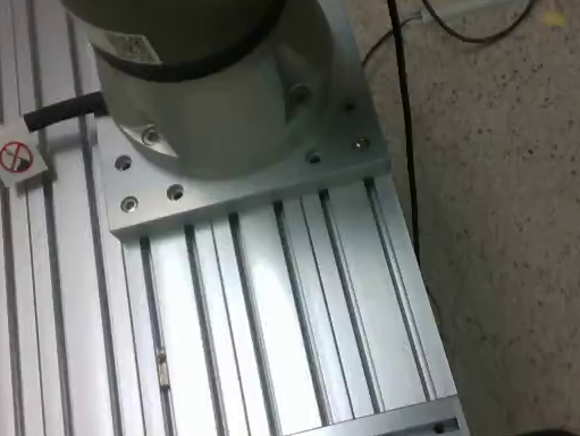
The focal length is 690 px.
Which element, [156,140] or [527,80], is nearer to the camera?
[156,140]

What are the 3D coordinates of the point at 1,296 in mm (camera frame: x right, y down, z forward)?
(-180, 49, 439)

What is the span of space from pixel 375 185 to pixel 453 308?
755 mm

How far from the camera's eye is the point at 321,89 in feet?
1.37

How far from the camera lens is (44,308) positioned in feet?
1.42

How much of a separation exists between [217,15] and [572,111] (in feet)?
3.43

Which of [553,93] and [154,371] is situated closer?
[154,371]

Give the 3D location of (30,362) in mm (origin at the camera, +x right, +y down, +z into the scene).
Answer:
(-156, 87, 422)

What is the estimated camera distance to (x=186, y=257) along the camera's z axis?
16.92 inches

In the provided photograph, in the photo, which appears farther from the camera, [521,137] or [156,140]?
[521,137]

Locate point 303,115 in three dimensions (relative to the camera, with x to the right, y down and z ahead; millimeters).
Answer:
(8, -61, 413)

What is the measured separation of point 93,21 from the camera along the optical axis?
0.32 m

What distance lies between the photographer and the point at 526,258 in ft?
3.75

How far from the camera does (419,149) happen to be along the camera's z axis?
1246 millimetres

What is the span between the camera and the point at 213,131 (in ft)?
1.27

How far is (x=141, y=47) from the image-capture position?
331mm

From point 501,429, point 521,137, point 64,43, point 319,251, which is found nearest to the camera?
point 319,251

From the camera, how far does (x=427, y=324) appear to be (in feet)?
1.29

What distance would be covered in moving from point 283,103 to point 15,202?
19.7 centimetres

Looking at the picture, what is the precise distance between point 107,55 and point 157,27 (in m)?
0.05

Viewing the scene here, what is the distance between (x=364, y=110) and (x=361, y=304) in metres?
0.12

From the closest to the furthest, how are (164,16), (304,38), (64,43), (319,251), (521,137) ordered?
(164,16) → (304,38) → (319,251) → (64,43) → (521,137)

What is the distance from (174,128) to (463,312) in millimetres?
845
